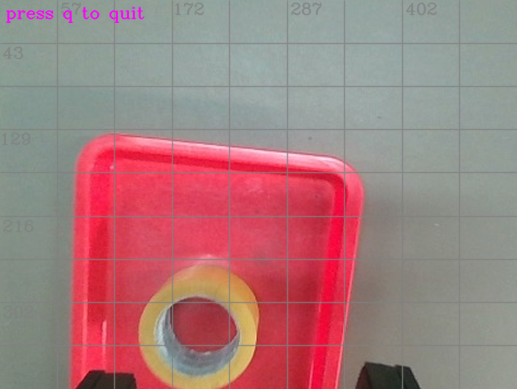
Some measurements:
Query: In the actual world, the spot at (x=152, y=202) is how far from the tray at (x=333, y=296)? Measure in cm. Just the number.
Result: 19.8
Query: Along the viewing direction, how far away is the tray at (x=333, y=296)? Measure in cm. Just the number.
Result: 46.3
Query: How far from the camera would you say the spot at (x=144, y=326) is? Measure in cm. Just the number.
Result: 43.0
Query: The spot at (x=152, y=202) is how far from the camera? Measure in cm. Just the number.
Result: 48.8
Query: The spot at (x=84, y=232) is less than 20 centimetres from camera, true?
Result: no
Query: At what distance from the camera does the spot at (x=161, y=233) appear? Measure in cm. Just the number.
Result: 49.1
